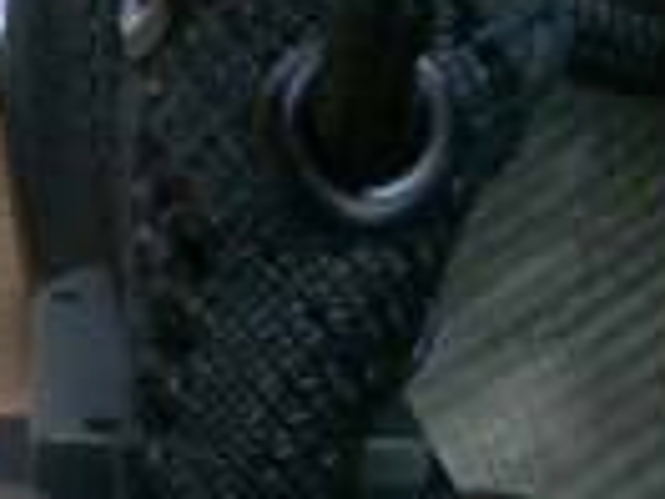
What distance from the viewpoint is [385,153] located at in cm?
7.0

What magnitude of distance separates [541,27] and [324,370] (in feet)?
0.081

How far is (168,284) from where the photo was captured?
7.3cm

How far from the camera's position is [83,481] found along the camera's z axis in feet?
0.272

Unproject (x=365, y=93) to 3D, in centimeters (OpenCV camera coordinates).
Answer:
(0.2, -0.9, 6.9)

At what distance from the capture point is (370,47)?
2.69 inches

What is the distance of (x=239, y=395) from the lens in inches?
2.80

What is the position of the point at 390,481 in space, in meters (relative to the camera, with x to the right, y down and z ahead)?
(0.004, 0.017, 0.079)

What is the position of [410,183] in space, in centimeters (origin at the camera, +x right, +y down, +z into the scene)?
(0.4, -0.4, 7.1)

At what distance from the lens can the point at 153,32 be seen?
75 millimetres

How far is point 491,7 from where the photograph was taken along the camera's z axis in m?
0.071

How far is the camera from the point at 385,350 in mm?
72

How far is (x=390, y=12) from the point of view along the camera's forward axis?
6.8 cm
